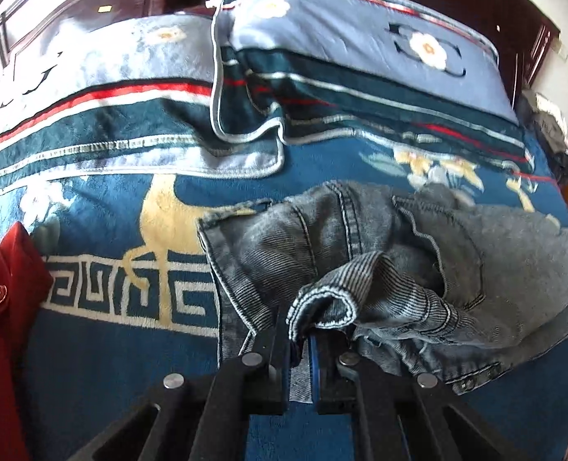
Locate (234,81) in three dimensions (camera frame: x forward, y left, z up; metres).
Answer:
(0.276, 0.064, 0.187)

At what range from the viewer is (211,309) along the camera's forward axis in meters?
0.19

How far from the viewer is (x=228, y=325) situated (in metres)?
0.18

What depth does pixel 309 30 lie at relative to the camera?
306 millimetres

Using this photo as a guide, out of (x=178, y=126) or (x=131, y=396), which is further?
(x=178, y=126)

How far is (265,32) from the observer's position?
0.30m

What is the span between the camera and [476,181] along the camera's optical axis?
1.062 feet

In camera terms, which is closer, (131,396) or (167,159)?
(131,396)

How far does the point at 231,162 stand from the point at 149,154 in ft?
0.33

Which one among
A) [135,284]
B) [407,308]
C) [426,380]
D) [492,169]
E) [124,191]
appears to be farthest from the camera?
[492,169]

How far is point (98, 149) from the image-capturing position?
25.5cm

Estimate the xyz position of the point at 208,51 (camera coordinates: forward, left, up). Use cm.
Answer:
(27.4, 10.6, 24.5)

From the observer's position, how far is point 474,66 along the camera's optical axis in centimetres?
33.6

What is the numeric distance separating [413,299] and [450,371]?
8.8 cm

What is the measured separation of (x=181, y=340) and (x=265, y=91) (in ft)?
0.99

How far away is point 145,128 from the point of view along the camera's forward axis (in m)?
0.26

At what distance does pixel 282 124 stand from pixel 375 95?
0.18 m

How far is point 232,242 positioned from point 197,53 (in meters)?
0.28

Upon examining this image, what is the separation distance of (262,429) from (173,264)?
152 millimetres

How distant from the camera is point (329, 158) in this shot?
30.6 centimetres

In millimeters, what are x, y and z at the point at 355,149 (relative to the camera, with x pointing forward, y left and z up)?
(321, -95, 111)

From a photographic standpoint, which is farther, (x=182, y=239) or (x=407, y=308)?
(x=182, y=239)

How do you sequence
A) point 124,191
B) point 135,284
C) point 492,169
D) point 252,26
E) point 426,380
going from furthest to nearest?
point 492,169
point 252,26
point 124,191
point 135,284
point 426,380
